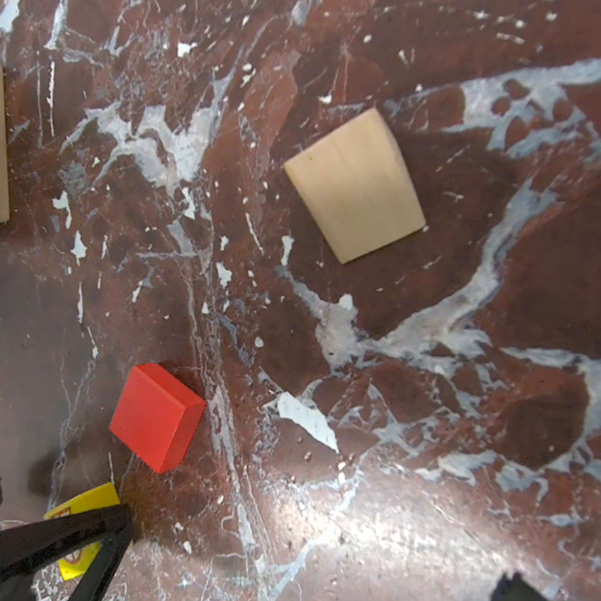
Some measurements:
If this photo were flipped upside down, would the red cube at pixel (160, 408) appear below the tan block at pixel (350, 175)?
No
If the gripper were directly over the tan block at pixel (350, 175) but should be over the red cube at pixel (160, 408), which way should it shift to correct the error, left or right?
Left
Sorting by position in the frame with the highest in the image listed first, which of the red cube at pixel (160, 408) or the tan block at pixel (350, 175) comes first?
The tan block
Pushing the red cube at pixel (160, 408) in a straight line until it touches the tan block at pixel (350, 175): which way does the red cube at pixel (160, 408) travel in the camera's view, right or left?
Right
